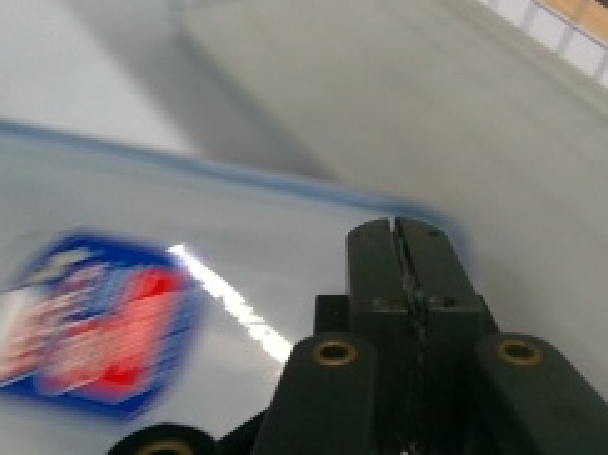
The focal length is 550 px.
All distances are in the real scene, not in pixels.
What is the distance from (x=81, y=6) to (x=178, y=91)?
0.310ft

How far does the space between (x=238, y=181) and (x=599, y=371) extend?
0.582ft

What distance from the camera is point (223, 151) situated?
0.277 metres

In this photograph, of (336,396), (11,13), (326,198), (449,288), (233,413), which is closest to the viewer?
(336,396)

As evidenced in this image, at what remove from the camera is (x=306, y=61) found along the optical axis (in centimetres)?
29.5

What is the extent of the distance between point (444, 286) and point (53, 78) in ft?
0.929

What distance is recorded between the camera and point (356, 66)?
0.959ft

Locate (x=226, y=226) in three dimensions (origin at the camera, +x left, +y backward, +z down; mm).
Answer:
(35, -253, -1)

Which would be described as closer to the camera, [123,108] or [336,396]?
[336,396]

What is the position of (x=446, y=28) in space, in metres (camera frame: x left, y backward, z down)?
(-0.082, -0.309, -0.115)

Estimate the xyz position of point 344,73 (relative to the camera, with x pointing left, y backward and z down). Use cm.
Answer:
(-2.2, -28.9, -8.2)

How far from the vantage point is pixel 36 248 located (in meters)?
0.248

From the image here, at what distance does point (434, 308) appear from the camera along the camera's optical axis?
0.078 meters

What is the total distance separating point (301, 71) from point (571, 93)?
14.5 cm

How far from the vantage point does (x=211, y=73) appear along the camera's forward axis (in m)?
0.305

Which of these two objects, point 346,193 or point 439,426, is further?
point 346,193

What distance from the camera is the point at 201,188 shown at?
0.868 feet

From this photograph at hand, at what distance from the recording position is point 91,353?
22.2cm

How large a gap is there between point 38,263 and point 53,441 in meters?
0.078

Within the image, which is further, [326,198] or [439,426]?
[326,198]

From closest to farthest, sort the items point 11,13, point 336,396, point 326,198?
point 336,396 → point 326,198 → point 11,13

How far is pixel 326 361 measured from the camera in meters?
0.071

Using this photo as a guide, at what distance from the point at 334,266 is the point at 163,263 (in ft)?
0.244
